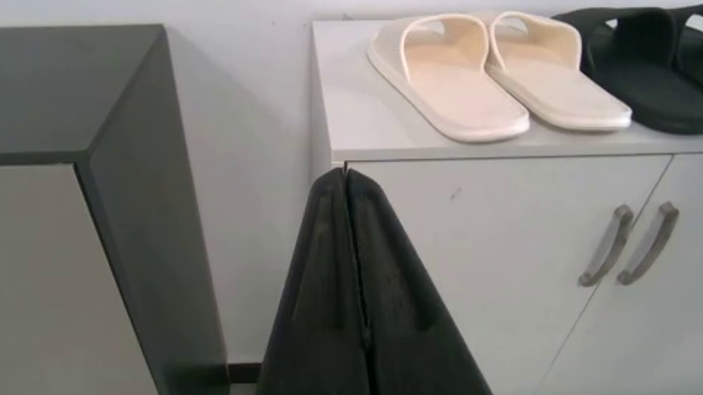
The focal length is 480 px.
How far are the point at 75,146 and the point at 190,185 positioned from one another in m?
0.287

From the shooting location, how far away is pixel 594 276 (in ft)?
1.388

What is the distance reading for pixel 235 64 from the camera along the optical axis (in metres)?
0.528

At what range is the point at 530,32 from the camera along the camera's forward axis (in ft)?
1.473

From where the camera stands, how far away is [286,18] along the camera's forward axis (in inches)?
19.91

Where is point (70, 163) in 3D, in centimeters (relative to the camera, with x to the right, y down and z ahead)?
(-18.4, -2.2, 29.5)

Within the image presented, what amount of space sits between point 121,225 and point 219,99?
23.8 cm

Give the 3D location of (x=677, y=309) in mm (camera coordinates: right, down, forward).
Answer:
(309, 107, 477)

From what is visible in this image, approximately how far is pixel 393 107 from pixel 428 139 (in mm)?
49

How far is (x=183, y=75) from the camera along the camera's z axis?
20.65 inches

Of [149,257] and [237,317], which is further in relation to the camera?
[237,317]

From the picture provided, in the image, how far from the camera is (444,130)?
330 millimetres

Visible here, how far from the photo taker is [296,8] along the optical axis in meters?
0.500

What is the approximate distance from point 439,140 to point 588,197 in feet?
0.419

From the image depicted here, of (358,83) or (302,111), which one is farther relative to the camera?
(302,111)

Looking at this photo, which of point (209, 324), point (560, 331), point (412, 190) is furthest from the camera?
point (209, 324)

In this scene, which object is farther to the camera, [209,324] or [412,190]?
[209,324]

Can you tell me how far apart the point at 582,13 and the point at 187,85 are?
0.424 metres

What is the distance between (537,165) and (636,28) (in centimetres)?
20.6

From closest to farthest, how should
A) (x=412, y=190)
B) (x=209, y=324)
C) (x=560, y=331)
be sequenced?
1. (x=412, y=190)
2. (x=560, y=331)
3. (x=209, y=324)

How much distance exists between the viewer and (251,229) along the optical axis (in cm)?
68.5

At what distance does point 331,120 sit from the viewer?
1.131 ft

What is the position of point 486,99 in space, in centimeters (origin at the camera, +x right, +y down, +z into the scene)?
(9.5, -6.9, 35.1)
